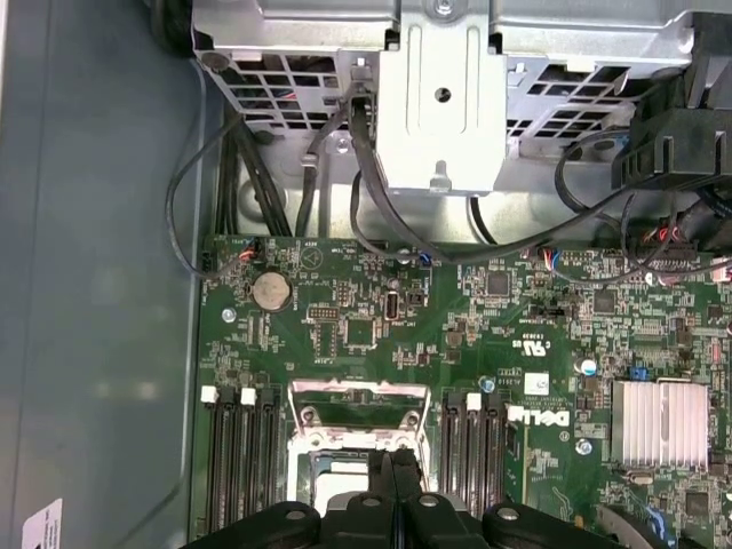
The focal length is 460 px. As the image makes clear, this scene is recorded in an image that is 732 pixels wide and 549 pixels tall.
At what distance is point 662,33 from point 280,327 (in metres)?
0.213

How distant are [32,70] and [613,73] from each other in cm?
20.5

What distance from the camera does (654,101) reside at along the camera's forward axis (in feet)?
0.617

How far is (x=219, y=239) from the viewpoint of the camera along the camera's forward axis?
0.251 m

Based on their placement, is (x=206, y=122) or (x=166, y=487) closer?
(x=166, y=487)

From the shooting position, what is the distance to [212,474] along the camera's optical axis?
9.53 inches

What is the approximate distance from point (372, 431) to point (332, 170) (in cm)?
14.8

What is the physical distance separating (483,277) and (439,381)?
0.200 ft

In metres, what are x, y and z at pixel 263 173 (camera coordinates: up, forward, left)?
(0.061, 0.259, 0.057)

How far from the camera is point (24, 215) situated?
0.127m

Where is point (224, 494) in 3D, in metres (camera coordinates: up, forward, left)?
(-0.116, 0.242, 0.075)

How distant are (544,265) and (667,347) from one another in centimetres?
7.9

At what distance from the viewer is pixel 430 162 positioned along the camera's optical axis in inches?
6.63

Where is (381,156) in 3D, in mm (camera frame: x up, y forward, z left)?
(46, 169, -7)

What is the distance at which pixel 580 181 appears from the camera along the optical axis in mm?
263

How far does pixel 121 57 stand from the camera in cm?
17.2

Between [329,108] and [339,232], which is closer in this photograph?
[329,108]

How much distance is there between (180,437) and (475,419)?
15.4cm

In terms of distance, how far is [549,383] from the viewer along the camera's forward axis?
0.244 metres

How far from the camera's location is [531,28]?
17.2cm
